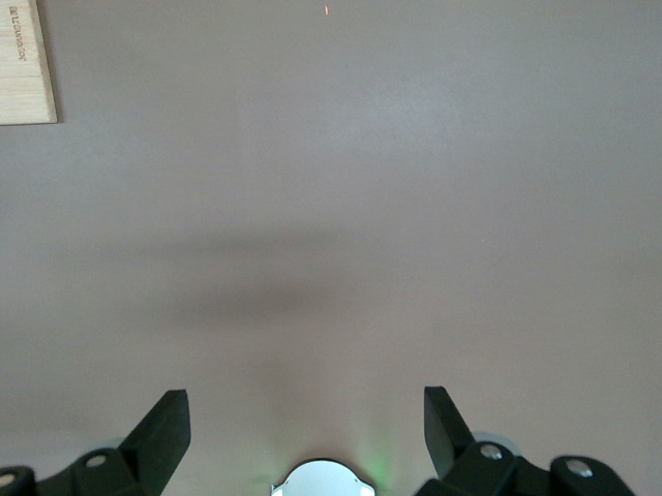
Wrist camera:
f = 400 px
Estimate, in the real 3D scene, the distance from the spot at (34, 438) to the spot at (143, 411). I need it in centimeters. Close to 21.2 cm.
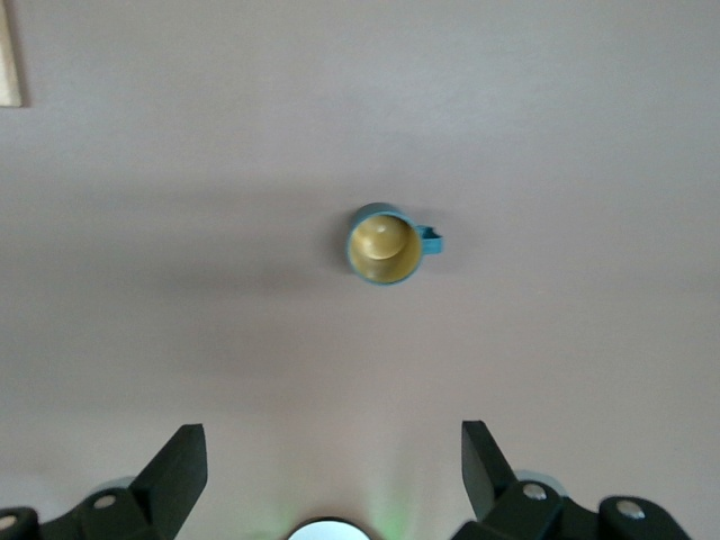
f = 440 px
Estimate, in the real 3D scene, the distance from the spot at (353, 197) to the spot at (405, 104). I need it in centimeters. Close to 12.5 cm.
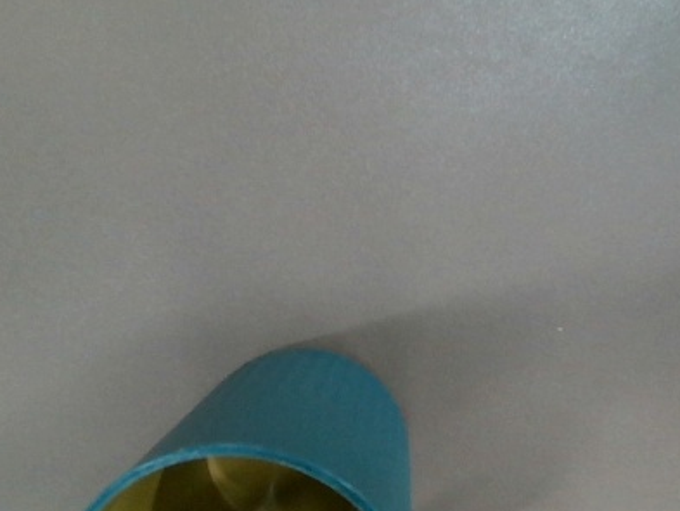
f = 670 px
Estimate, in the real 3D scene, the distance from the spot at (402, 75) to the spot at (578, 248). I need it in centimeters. Close to 8.2 cm.
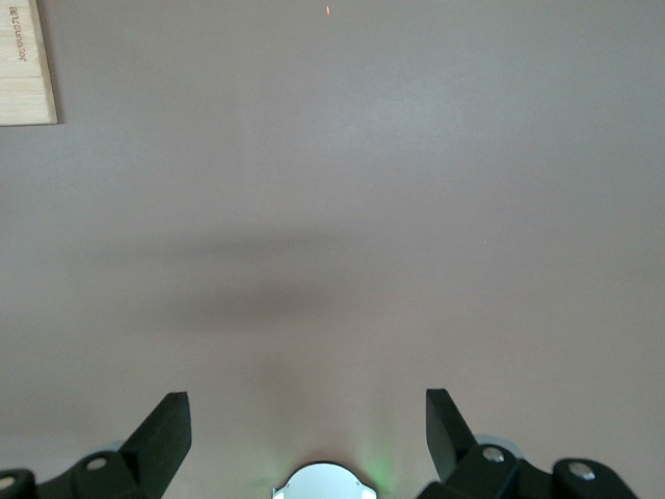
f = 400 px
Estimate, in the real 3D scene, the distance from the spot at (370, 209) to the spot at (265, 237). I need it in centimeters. Close to 17.0 cm.
